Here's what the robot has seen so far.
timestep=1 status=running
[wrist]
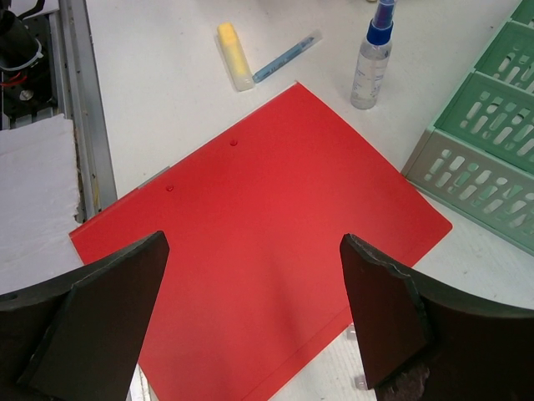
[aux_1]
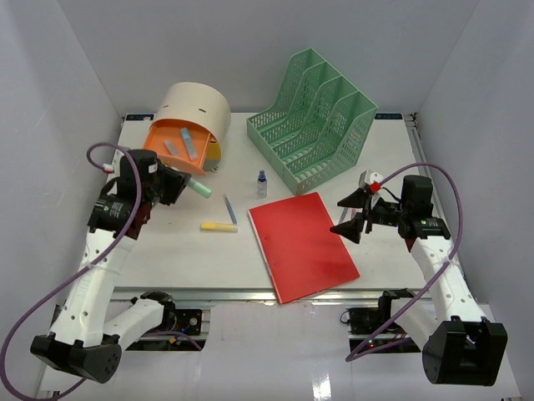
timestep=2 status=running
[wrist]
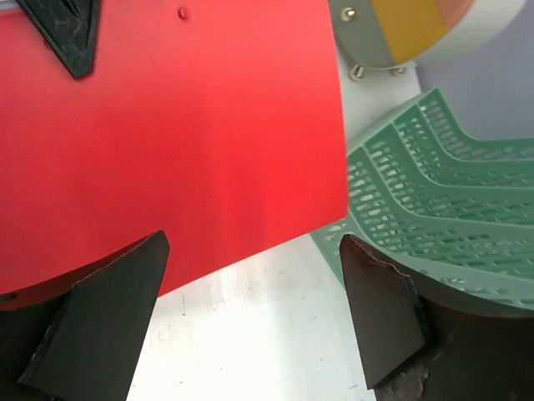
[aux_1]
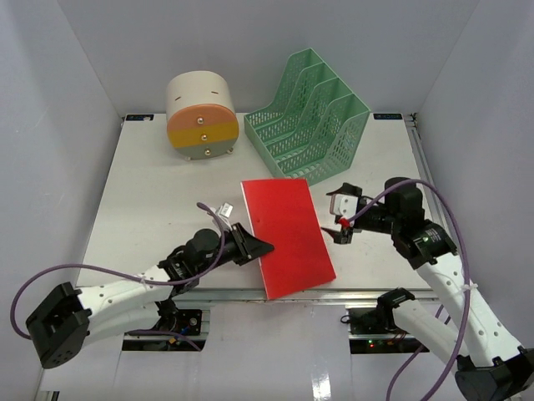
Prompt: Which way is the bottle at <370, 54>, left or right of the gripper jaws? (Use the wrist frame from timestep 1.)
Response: Right, I think.

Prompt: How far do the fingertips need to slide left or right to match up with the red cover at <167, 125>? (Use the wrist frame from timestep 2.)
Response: 6.5 cm left or so.

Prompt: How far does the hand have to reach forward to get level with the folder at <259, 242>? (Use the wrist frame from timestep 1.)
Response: Around 9.6 cm to go.

